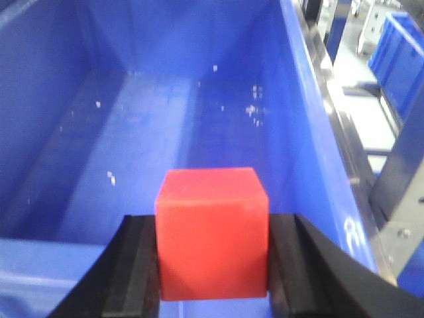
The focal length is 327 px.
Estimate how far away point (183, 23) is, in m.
0.552
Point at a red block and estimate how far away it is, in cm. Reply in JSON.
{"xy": [212, 232], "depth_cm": 9.9}
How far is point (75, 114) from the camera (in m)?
0.515
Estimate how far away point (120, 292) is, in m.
0.075
